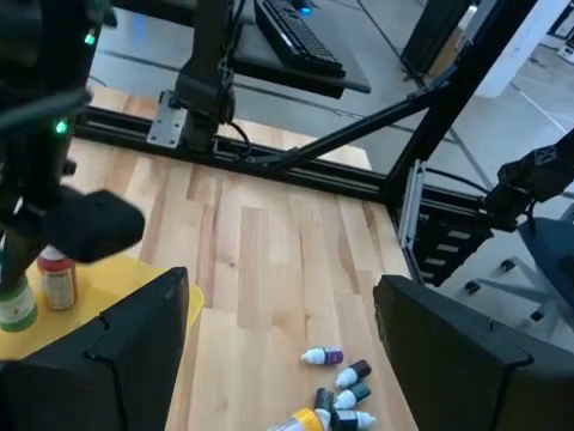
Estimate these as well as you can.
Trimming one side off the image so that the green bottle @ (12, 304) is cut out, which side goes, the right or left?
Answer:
left
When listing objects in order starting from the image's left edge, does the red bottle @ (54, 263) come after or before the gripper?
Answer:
before
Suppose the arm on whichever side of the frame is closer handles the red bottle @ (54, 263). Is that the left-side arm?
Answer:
yes
